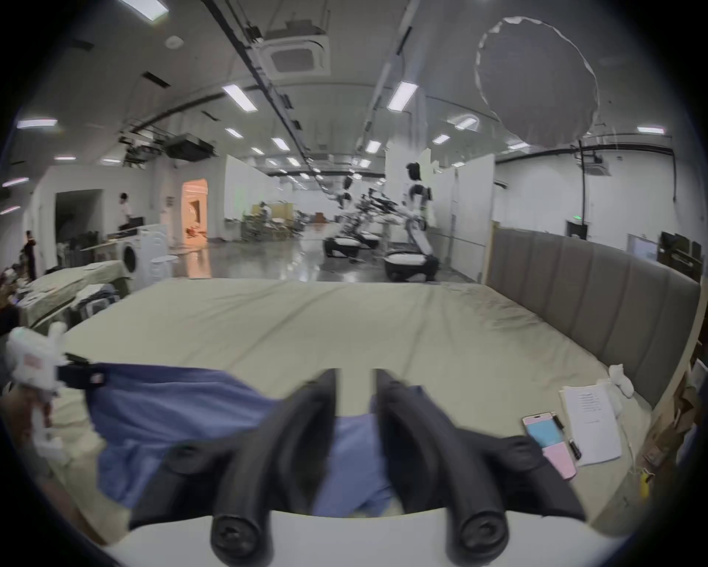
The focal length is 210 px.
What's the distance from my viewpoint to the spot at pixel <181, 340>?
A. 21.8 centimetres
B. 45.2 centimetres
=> B.
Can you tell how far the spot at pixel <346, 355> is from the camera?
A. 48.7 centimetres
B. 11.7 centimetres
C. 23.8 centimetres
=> A.
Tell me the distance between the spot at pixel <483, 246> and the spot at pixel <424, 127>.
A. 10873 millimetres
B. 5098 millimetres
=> B.
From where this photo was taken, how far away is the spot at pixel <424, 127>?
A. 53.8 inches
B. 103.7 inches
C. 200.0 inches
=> C.
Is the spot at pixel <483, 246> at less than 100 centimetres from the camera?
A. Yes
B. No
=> B.
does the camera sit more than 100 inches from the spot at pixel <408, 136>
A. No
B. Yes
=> B.
